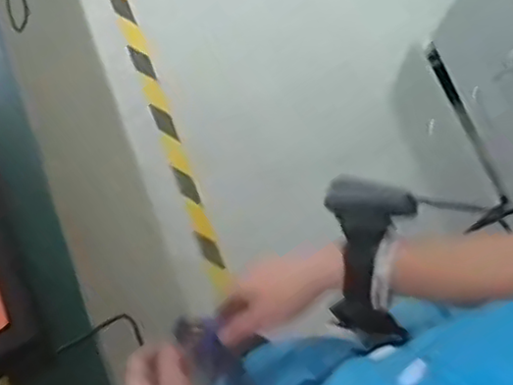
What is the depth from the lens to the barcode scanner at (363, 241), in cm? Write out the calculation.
Opposite edges: (381, 182), (370, 350)
Real span across the view ≈ 14.4 cm
Span in the image = √((381 - 370)² + (350 - 182)²) = 168 px
Focal length ≈ 640 px
Distance = focal length × real span / span in the image = 640 × 14.4 / 168 = 54.9 cm
